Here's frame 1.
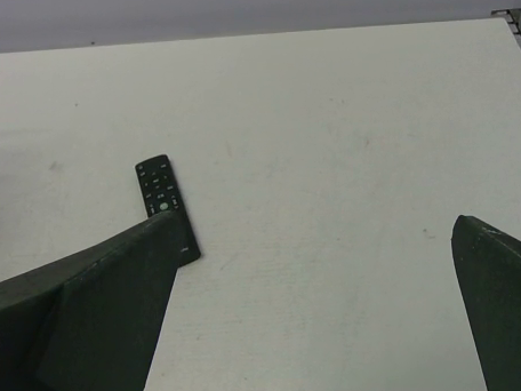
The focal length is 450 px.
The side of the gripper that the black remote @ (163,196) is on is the left.
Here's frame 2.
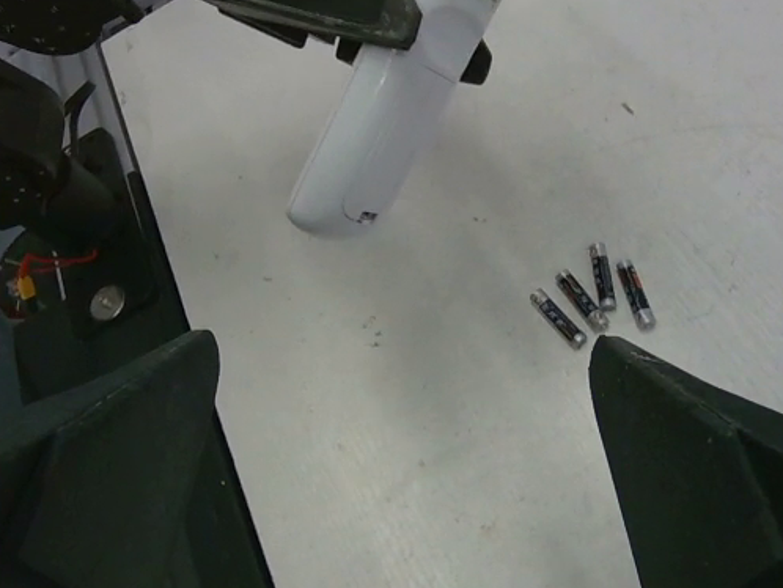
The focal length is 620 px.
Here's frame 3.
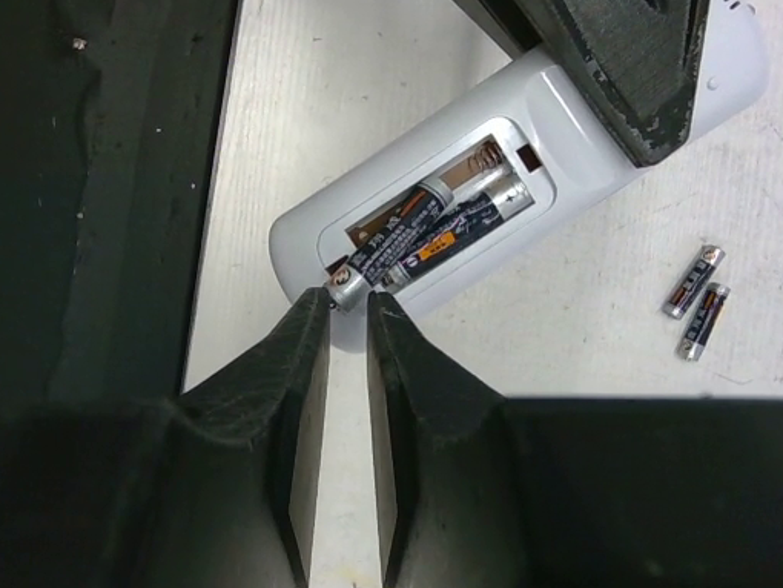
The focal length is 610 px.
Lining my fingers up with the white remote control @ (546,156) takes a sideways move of 5.1 cm to the right.
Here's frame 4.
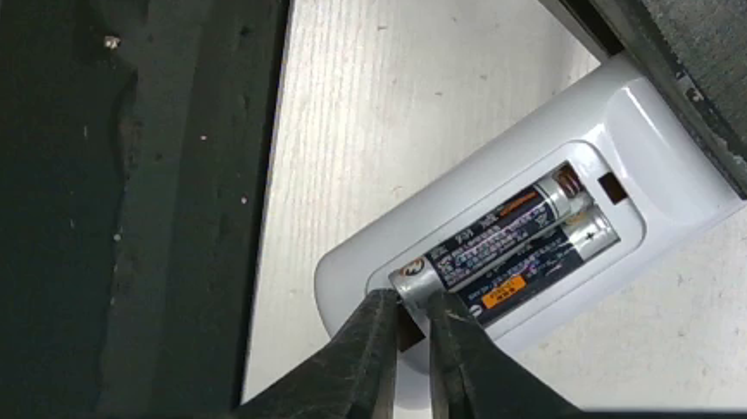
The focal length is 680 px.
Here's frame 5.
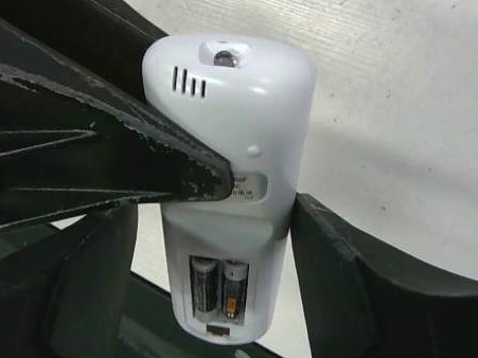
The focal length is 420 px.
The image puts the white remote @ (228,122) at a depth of 10.1 cm.
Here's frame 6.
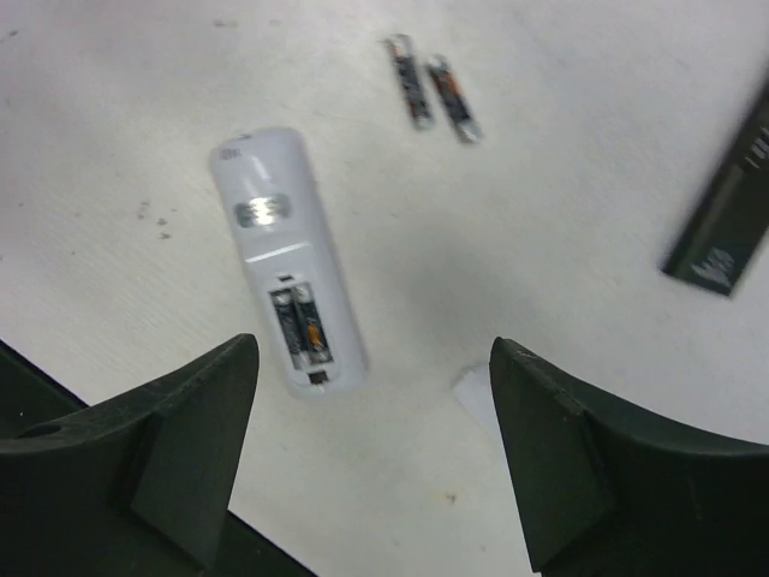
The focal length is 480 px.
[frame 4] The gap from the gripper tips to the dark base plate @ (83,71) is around 24.7 cm.
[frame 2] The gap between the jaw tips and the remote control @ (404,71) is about 10.5 cm.
